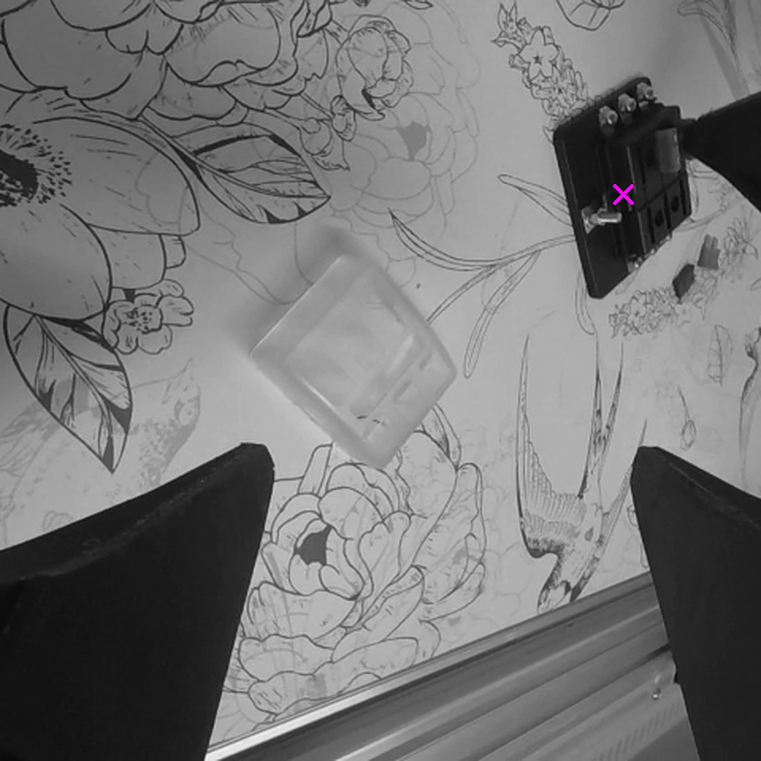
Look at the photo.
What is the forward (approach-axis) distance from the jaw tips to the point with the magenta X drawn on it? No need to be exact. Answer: 161 mm
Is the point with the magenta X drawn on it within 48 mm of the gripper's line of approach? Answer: No
